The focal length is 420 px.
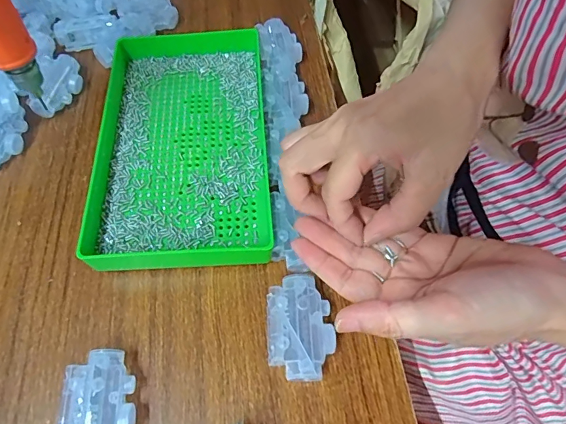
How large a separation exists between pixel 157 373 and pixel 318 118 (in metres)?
0.27

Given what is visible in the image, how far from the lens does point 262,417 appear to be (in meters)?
0.30

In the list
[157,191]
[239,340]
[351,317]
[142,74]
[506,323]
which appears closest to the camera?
[506,323]

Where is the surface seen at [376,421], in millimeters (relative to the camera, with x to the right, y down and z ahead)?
(61, 138, 299)

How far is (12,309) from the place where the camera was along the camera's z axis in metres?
0.32

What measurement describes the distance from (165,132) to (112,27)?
156 millimetres

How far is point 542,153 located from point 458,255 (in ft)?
0.27

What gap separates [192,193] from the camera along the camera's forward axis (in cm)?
36.1

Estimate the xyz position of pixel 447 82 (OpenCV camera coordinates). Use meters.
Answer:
(0.096, -0.077, 0.252)

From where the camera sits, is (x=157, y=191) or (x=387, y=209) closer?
(x=387, y=209)

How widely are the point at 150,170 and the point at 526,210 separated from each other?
302mm

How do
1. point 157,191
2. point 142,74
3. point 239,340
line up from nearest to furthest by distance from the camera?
1. point 239,340
2. point 157,191
3. point 142,74

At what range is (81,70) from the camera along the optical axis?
0.44 metres

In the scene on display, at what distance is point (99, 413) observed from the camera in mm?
271

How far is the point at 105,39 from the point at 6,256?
0.24 meters

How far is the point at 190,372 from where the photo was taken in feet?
1.01

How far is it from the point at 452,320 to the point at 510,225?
160mm

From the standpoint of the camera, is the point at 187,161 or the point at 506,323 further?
the point at 187,161

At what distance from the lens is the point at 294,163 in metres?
0.26

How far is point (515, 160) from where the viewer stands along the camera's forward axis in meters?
0.33

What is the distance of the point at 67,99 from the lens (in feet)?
1.35

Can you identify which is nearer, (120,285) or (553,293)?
(553,293)

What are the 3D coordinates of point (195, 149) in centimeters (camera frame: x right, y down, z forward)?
(-8.1, -5.9, 38.2)
